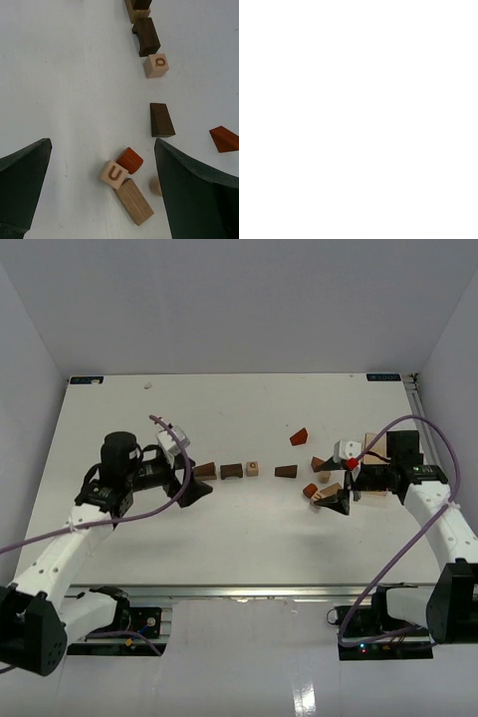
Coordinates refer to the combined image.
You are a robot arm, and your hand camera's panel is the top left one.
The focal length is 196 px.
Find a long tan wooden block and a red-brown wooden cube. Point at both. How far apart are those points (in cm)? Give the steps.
Long tan wooden block: at (134, 201), depth ≈ 27.4 cm
Red-brown wooden cube: at (129, 159), depth ≈ 27.6 cm
Difference in the image plane ≈ 6.0 cm
Depth difference = 27.6 − 27.4 = 0.2 cm
Distance = √(difference in the image plane² + depth difference²) = √(6.0² + 0.2²) = 6.0 cm
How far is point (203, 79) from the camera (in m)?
0.37
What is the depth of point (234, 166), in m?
0.34
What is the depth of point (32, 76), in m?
0.31
